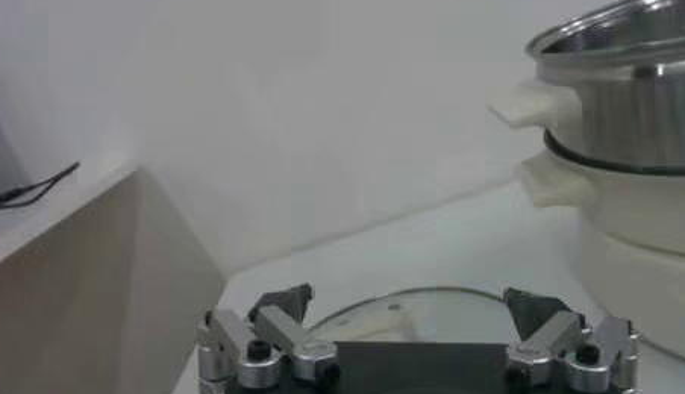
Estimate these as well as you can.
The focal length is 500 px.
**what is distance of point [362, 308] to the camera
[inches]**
21.1in

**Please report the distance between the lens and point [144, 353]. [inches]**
32.5in

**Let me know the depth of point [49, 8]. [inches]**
25.8in

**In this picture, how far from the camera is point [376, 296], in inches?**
21.6in

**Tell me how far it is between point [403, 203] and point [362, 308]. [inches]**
8.2in

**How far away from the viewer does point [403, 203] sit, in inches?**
27.7in

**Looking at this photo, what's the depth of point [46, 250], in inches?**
30.3in

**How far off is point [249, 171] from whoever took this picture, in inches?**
27.8in

